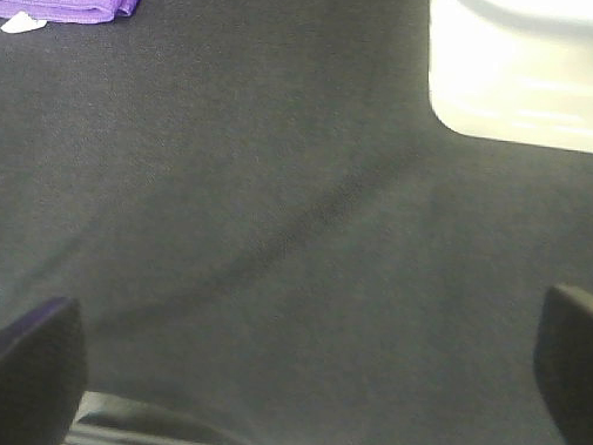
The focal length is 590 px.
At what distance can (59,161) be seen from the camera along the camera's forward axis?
0.47 metres

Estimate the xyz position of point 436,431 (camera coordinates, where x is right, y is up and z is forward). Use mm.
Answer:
(92, -137, 398)

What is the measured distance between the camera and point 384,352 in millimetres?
411

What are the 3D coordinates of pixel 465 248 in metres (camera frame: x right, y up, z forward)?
(0.119, -0.018, 0.414)

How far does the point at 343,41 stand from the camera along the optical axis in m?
0.45

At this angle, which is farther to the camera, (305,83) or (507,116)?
(305,83)

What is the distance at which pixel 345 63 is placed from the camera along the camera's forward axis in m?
0.45

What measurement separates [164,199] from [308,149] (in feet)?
0.38

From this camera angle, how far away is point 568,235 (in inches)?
15.96

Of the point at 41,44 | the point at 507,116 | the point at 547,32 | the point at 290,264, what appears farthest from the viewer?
the point at 41,44

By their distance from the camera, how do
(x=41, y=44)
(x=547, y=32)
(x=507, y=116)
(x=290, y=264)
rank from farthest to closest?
1. (x=41, y=44)
2. (x=290, y=264)
3. (x=507, y=116)
4. (x=547, y=32)

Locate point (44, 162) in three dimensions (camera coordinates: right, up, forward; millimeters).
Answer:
(-201, 48, 471)

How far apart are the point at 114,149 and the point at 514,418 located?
0.35 m

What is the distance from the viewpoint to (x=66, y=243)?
17.98 inches

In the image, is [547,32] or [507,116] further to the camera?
[507,116]

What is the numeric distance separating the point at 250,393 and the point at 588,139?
286mm

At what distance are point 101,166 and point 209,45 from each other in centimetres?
12.9

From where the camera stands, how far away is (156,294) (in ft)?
1.44

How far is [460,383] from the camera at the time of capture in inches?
15.77

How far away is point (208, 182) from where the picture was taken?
1.475 feet

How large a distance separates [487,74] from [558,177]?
13.6 centimetres

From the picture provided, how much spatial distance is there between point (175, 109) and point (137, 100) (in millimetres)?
33
